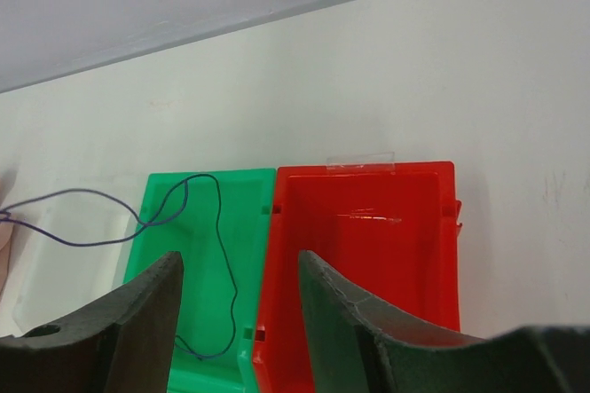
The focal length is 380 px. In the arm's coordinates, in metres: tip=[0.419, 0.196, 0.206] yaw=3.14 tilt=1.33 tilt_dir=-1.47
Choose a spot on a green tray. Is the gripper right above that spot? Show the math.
Green tray: at (216, 381)
Where the gripper would land: (334, 323)
Offset right in the picture: about -0.084 m
Offset up in the picture: about -0.042 m
Picture right, in the arm's axes = (cos(yaw), sin(yaw)) = (cos(3.14), sin(3.14)) = (-1.000, 0.002)
Picture up, in the arm's axes = (-sin(yaw), cos(yaw)) = (-0.002, -1.000)
Move = offset right * picture right + offset up * picture up = -0.084 * (-1.000, 0.002) + (-0.042) * (-0.002, -1.000) = (0.084, 0.042) m
Goal = tip + move = (0.419, 0.196) + (0.084, 0.042) = (0.503, 0.238) m
Distance to move = sqrt(0.084^2 + 0.042^2) = 0.094 m
Lined up (within 0.02 m)? 0.094 >= 0.02, so no
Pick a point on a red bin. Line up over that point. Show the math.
Red bin: at (370, 215)
Where the gripper would land: (334, 323)
Offset right in the picture: about 0.041 m
Offset up in the picture: about 0.085 m
Picture right, in the arm's axes = (cos(yaw), sin(yaw)) = (cos(3.14), sin(3.14)) = (-1.000, 0.002)
Picture up, in the arm's axes = (-sin(yaw), cos(yaw)) = (-0.002, -1.000)
Move = offset right * picture right + offset up * picture up = 0.041 * (-1.000, 0.002) + 0.085 * (-0.002, -1.000) = (-0.041, -0.085) m
Goal = tip + move = (0.419, 0.196) + (-0.041, -0.085) = (0.378, 0.111) m
Distance to move = sqrt((-0.041)^2 + (-0.085)^2) = 0.094 m
Lined up before the move (within 0.02 m)? 0.094 >= 0.02, so no
